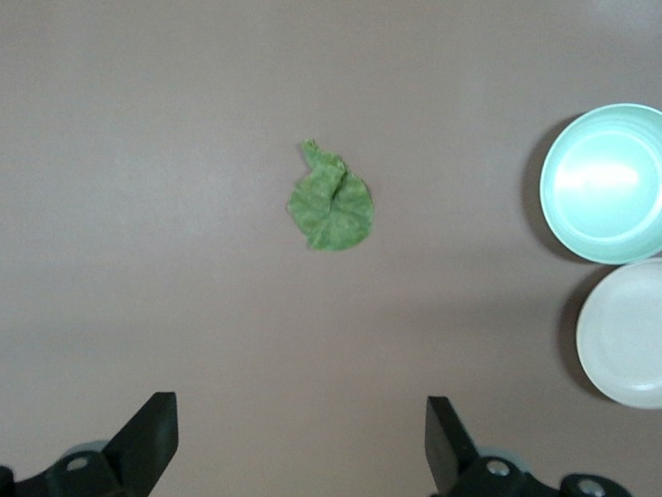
Query: For this image, determine the depth of the point at column 530, row 167. Report lengths in inches. Tell me briefly.
Result: Roughly 21.8 inches.
Query: How far off is the point at column 192, row 102 from the point at column 89, row 305 in inches? Tell me briefly.
Result: About 12.2 inches apart.
Query: Need depth of the point at column 534, row 339 from the camera. Report lengths in inches. Tell me briefly.
Result: It's about 22.5 inches away.
Query: If I'm looking through this camera, how far away is the point at column 142, row 235 in inches? Tell me briefly.
Result: Around 22.3 inches.
Query: Guess how far the point at column 273, row 253 is from the lens. Report lengths in inches. Tell me briefly.
Result: The camera is 22.3 inches from the point at column 273, row 253.
